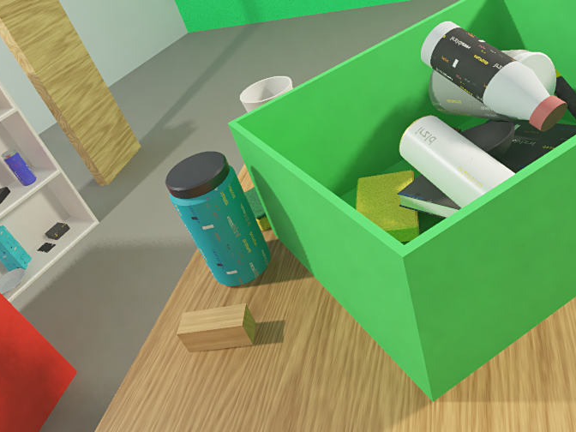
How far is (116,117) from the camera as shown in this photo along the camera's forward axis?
2492 mm

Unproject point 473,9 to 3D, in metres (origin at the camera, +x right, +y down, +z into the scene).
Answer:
(0.236, -0.264, 0.606)

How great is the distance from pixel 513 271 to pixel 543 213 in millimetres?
48

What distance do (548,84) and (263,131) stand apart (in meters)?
0.307

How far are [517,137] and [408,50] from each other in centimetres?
17.0

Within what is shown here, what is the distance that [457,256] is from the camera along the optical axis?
12.49 inches

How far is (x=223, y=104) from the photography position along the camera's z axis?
2.799 metres

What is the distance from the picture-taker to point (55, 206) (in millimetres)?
2182

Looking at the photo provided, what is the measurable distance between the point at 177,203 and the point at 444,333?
0.292 m

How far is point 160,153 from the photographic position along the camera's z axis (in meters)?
2.521

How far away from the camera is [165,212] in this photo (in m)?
2.037

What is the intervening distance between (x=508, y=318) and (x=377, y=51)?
1.117 feet

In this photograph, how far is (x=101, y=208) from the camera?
2.239 m

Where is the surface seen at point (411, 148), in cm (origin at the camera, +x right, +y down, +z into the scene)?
(12.5, -6.8, 48.1)

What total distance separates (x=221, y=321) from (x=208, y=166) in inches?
6.43

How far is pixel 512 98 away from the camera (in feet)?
1.438

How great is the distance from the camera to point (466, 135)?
56.8 centimetres

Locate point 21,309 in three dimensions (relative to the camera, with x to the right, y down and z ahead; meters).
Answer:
(-1.041, 0.362, 1.800)
